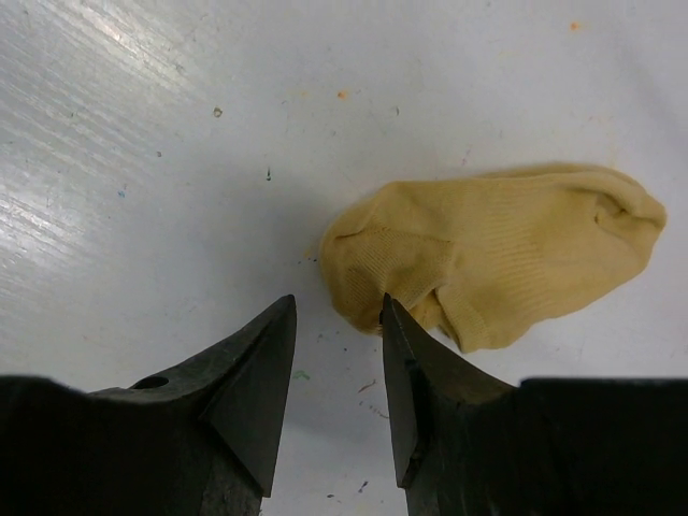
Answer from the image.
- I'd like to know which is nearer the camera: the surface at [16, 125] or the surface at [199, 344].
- the surface at [16, 125]
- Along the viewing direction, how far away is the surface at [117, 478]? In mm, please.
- 46 mm
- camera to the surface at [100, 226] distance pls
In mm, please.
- 133 mm
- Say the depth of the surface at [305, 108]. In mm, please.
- 146 mm
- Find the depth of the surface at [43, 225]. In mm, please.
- 127 mm
